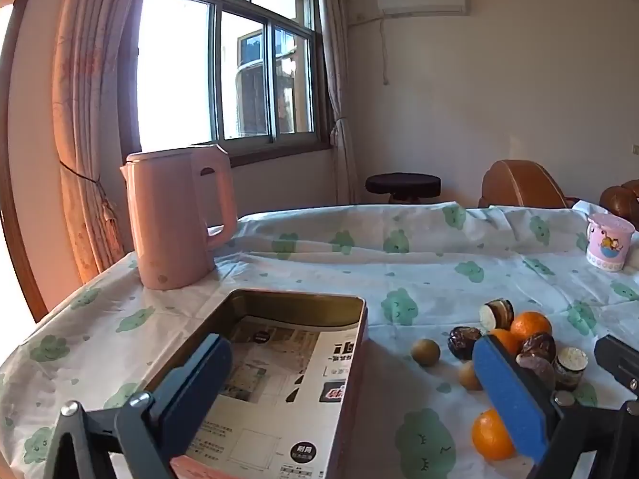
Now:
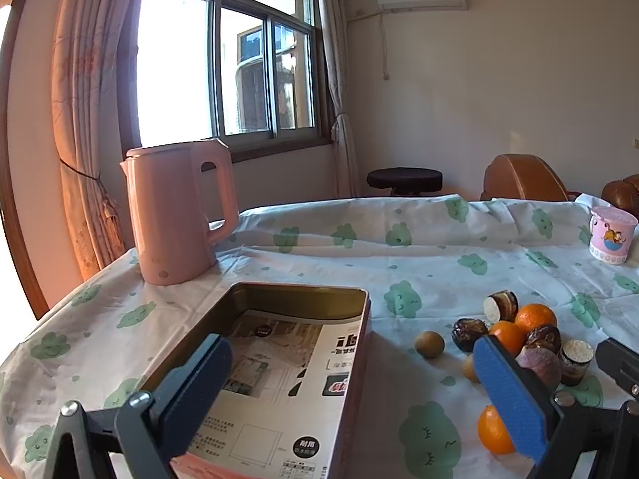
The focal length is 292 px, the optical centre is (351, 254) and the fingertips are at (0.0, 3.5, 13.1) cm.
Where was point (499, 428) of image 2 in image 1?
[495, 433]
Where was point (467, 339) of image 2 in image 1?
[463, 346]
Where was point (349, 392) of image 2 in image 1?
[345, 399]
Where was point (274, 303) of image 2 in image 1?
[272, 310]
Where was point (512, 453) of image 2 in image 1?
[508, 457]
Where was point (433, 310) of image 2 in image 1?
[430, 317]
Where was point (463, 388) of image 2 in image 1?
[458, 395]
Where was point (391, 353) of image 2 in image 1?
[388, 361]
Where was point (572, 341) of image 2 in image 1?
[567, 348]
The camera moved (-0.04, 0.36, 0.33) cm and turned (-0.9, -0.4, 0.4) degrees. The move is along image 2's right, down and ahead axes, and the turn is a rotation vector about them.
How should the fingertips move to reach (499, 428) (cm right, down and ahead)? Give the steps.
In image 1: (495, 433)
Lens distortion: too large to triangulate
Estimated depth ~ 14.3 cm
Right of the camera ~ 9.4 cm
Down from the camera ~ 11.0 cm
From the fingertips = (right, down, depth) - fingertips = (9.4, 11.0, 14.3) - (0.0, 3.5, 13.1) = (9.4, 7.5, 1.2) cm
Between the fingers? no
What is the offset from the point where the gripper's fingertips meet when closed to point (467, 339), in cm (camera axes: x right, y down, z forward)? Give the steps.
In image 1: (463, 346)
Lens distortion: too large to triangulate
Estimated depth ~ 24.4 cm
Right of the camera ~ 10.6 cm
Down from the camera ~ 7.8 cm
From the fingertips = (right, down, depth) - fingertips = (10.6, 7.8, 24.4) - (0.0, 3.5, 13.1) = (10.6, 4.3, 11.3) cm
Between the fingers? no
